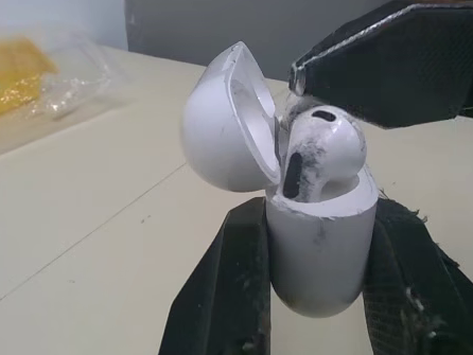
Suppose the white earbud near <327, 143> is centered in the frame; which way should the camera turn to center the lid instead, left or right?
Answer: left
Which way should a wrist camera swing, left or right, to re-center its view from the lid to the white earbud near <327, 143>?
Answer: right
